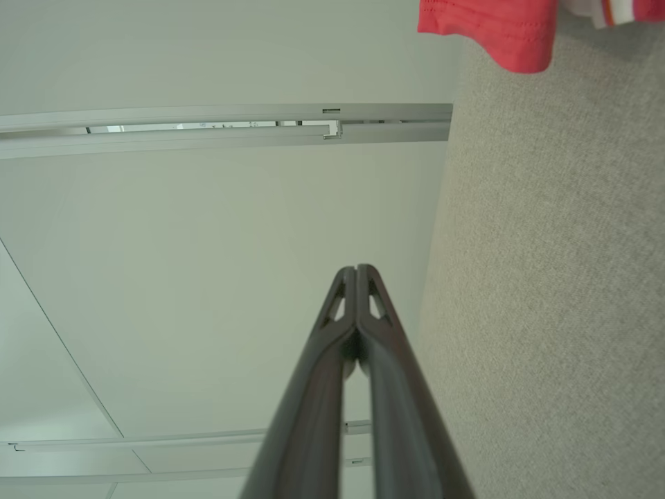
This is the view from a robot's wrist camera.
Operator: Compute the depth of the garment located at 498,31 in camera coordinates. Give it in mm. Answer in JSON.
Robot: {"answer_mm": 141}
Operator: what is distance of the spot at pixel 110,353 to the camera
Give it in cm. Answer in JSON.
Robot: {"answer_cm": 97.9}
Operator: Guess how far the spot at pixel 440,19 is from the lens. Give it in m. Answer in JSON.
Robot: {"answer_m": 0.193}
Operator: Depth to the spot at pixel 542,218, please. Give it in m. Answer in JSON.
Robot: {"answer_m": 0.195}
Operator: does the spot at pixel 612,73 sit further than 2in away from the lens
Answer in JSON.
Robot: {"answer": true}
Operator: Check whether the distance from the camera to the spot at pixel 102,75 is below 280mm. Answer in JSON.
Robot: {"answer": false}
